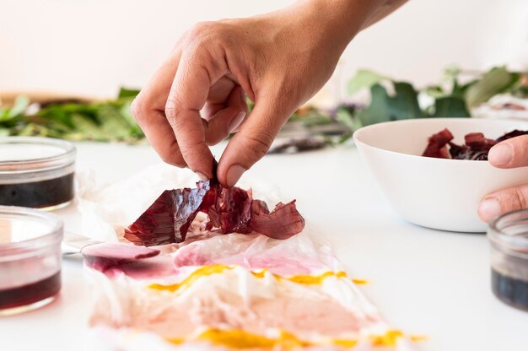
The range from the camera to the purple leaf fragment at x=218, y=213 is 25.6 inches.
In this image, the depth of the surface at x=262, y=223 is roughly 25.2 inches.
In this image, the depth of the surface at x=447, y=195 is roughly 25.3 inches.
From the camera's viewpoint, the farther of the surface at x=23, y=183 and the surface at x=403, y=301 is the surface at x=23, y=183.
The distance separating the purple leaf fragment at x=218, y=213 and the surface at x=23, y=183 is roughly 5.7 inches.
